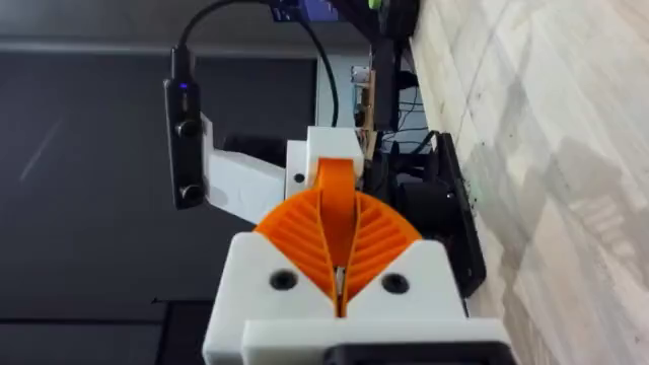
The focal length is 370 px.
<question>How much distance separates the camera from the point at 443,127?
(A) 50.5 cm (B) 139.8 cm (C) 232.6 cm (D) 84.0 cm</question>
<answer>A</answer>
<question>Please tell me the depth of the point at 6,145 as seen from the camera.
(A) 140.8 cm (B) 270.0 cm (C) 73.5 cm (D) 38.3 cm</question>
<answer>B</answer>
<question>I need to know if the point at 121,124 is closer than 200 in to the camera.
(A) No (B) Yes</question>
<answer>B</answer>
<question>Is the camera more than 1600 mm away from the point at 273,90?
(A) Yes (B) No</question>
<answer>A</answer>
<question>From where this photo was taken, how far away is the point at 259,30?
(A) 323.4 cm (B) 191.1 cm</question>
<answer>A</answer>
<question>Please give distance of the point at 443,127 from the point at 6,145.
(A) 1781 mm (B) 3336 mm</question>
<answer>B</answer>
